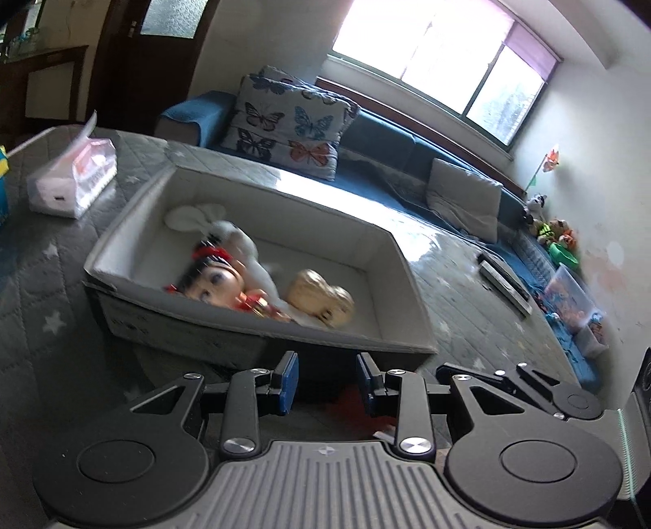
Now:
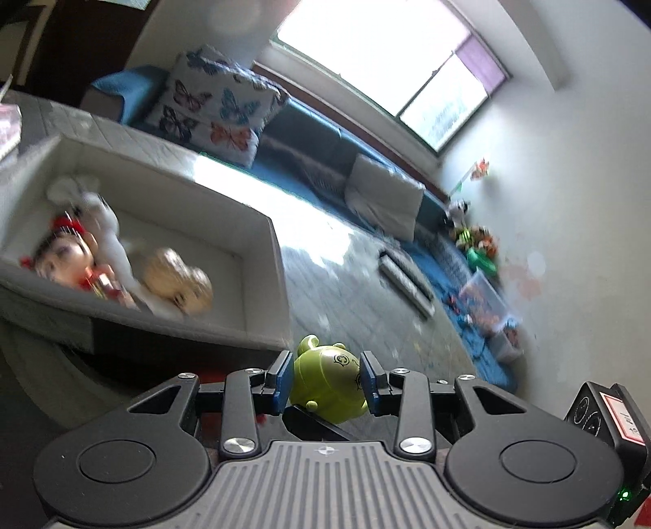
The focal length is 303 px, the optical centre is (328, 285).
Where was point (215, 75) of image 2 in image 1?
[283, 94]
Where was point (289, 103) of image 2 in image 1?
[361, 114]
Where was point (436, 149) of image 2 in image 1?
[506, 143]
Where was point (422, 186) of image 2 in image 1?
[499, 184]
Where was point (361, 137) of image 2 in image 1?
[434, 140]
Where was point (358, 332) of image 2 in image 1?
[473, 335]
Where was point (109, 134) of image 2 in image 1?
[208, 161]
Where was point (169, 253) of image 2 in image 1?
[310, 273]
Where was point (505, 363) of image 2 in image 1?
[591, 359]
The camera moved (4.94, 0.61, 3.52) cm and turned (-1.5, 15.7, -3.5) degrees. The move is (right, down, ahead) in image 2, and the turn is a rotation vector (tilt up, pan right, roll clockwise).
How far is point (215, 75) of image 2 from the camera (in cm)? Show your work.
Match in image 1: (283, 94)
Lens distortion: too large to triangulate
Depth ≈ 117.2 cm
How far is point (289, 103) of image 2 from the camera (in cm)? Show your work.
Match in image 1: (361, 114)
Lens distortion: too large to triangulate
Depth ≈ 156.7 cm
